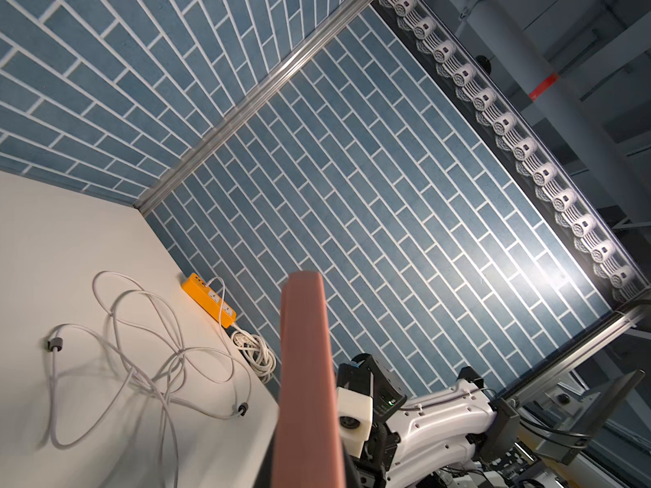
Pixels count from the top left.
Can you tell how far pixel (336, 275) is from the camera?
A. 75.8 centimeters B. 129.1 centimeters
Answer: A
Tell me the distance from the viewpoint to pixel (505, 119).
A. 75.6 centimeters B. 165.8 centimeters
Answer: A
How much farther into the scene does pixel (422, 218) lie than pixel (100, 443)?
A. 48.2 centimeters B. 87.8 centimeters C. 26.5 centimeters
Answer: A
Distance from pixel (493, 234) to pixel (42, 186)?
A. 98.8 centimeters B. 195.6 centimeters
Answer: A
